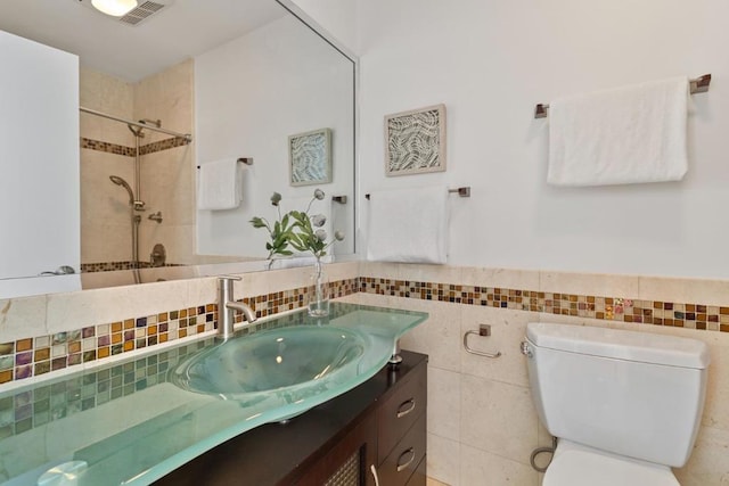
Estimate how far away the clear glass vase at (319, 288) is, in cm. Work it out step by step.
Endpoints: (320, 260), (317, 317)
Physical span ≈ 24.3 cm
Span in pixels = √((320 - 317)² + (317 - 260)²) = 57 px
Focal length ≈ 340 px
Depth = focal length × physical span / span in pixels = 340 × 24.3 / 57 = 144.9 cm
